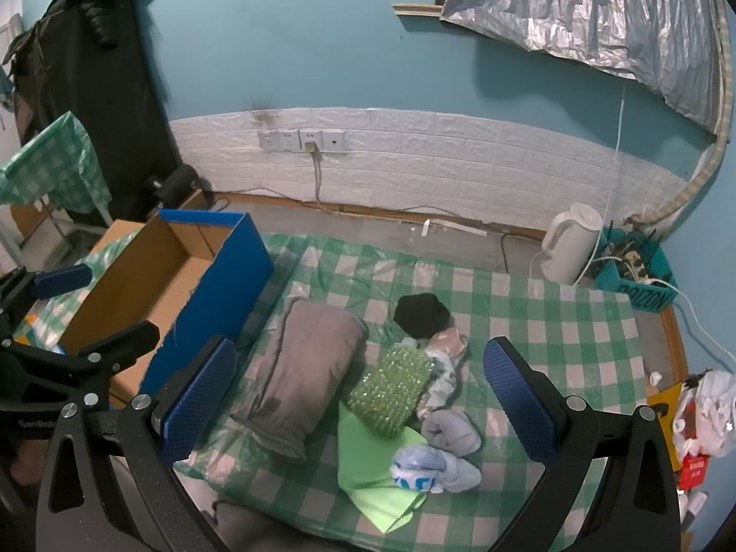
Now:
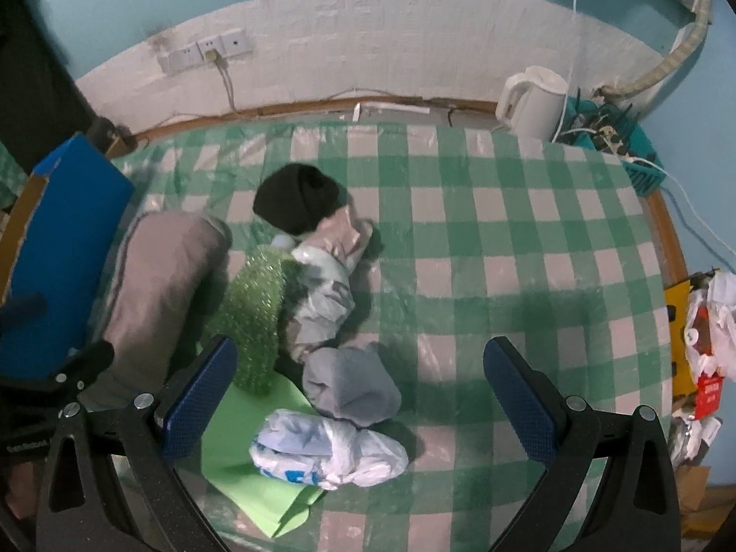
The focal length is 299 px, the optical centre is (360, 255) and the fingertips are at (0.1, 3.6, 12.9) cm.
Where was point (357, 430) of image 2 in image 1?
[456, 457]
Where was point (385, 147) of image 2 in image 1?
[476, 287]
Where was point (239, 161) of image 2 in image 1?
[373, 276]
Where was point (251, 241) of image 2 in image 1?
[383, 337]
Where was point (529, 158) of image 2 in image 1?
[565, 301]
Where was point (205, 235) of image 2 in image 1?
[355, 329]
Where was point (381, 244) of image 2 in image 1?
[470, 352]
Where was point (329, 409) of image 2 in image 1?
[440, 445]
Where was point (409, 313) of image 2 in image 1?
[483, 396]
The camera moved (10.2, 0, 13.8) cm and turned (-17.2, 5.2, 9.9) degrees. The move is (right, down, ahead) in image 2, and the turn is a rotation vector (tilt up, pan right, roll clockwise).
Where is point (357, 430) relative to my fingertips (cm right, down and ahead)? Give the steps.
Match in image 1: (456, 457)
Lens distortion: too large to triangulate
Estimated depth ≈ 16.0 cm
Right of the camera ≈ -0.2 cm
Down from the camera ≈ 10.7 cm
From the fingertips = (right, down, depth) − fingertips = (-0.2, 10.7, 16.0) − (0.1, 3.6, 12.9) = (-0.3, 7.1, 3.1) cm
Between the fingers? no
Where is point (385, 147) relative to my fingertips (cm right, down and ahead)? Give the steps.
Match in image 1: (476, 287)
Lens distortion: too large to triangulate
Estimated depth ≈ 27.7 cm
Right of the camera ≈ 2.5 cm
Down from the camera ≈ -10.5 cm
From the fingertips = (right, down, depth) − fingertips = (2.5, -10.5, 27.7) − (0.1, 3.6, 12.9) = (2.4, -14.1, 14.8) cm
Between the fingers? no
